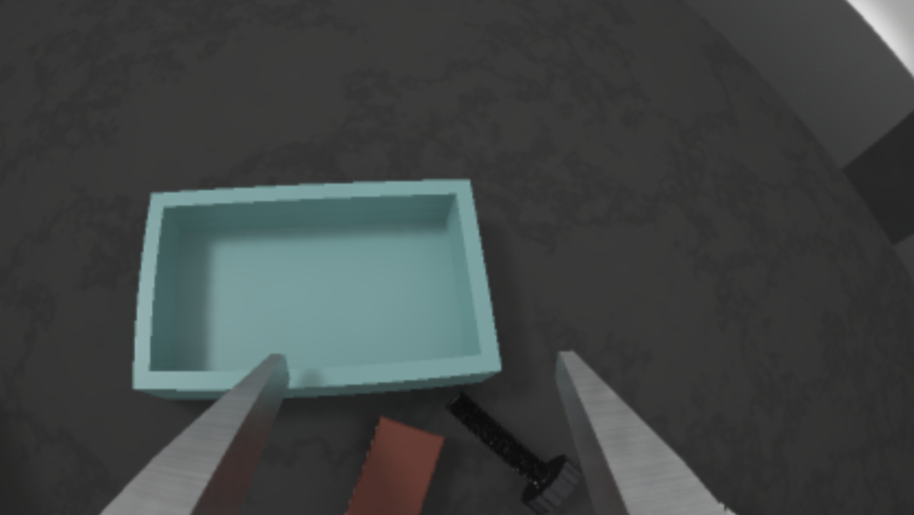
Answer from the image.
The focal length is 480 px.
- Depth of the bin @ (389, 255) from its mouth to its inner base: 3 centimeters
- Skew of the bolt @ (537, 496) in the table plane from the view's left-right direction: 42°
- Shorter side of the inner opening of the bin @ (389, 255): 7 centimeters
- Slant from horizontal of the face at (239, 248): 0°
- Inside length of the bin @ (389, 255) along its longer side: 14 centimeters
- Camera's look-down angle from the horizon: 65°
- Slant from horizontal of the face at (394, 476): 0°
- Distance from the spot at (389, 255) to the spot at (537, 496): 13 centimeters
